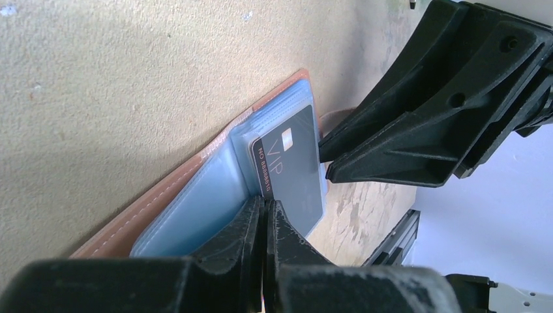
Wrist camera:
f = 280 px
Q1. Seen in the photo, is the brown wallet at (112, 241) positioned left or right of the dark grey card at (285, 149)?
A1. left

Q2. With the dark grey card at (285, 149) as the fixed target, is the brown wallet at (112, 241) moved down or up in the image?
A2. up

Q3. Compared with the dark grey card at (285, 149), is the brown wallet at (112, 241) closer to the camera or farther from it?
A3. closer

